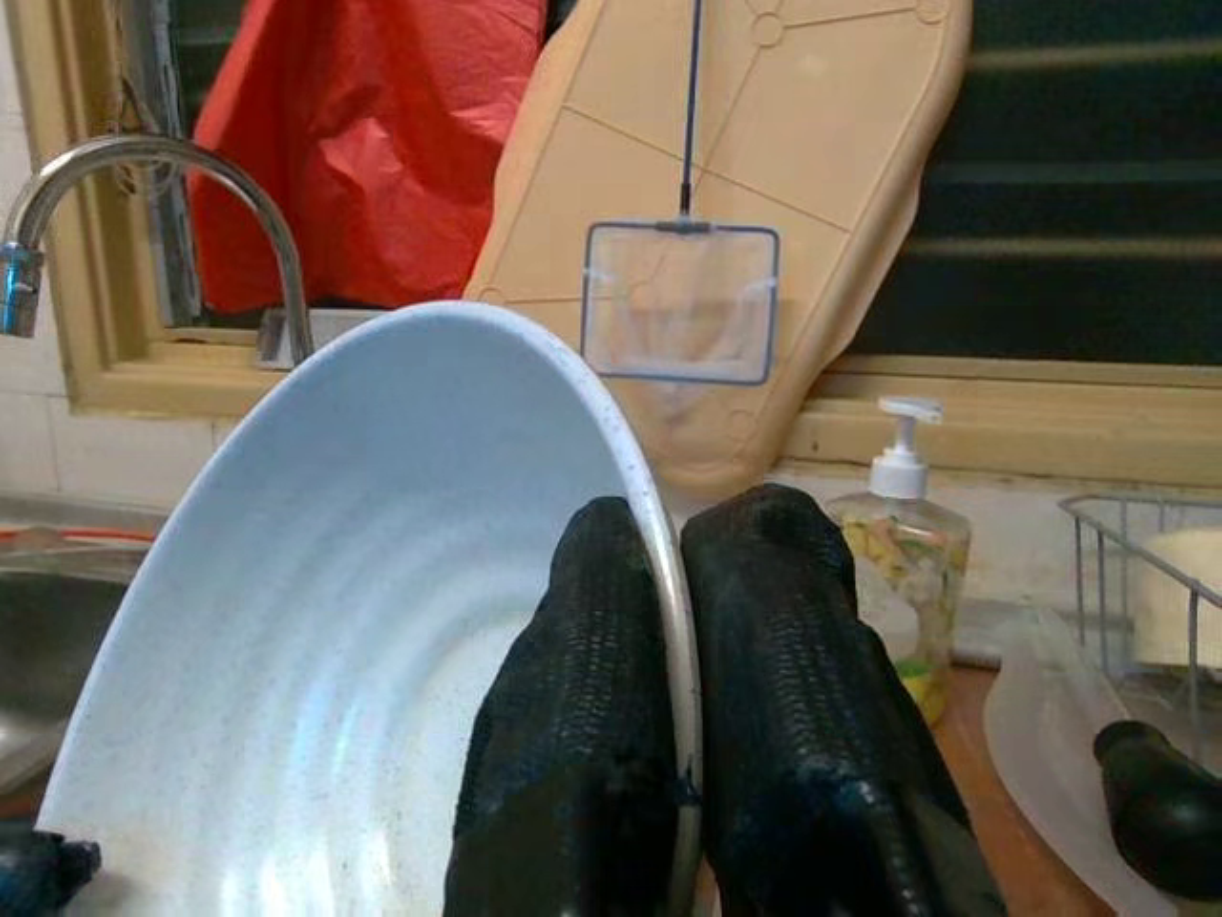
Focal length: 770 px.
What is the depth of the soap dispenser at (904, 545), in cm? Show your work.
Real size ≈ 14.9 cm
Edges: (882, 453), (944, 707)
Apparent size = sqrt((944 - 882)^2 + (707 - 453)^2) = 261 px
Depth = focal length * real size / apparent size = 770 * 14.9 / 261 = 44.0 cm
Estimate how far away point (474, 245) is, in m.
0.612
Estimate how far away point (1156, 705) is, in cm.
40.7
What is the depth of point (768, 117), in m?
0.514
